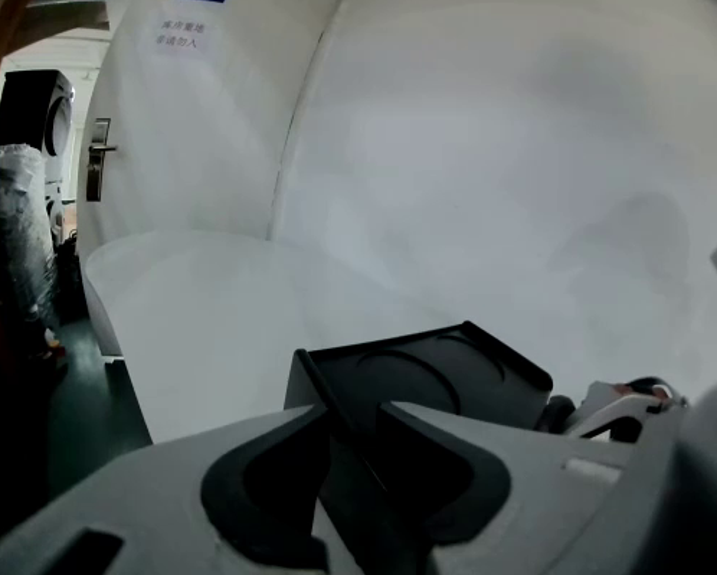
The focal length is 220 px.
Q: which one closer to camera, the point at column 454, row 343 or the point at column 208, row 322?
A: The point at column 454, row 343.
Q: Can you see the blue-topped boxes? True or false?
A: False.
Q: Where in the image can you see any box?
A: column 447, row 366
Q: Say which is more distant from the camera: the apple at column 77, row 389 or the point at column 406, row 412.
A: Not found.
